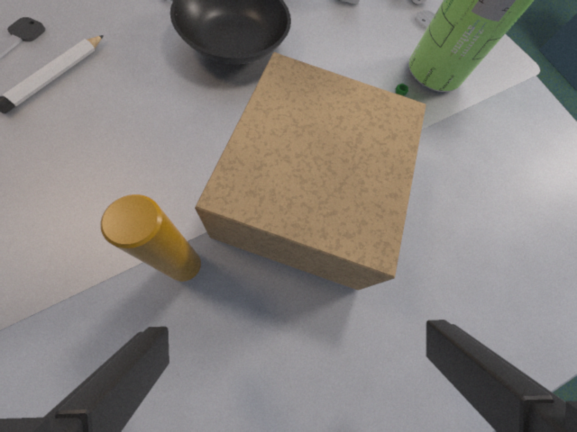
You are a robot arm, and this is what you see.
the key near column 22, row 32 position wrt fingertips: Left by 8.4 in, up by 7.4 in, forward by 5.1 in
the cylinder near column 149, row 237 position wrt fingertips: Left by 2.1 in, up by 1.6 in, back by 0.3 in
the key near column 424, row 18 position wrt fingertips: Right by 5.5 in, up by 9.5 in, forward by 7.4 in
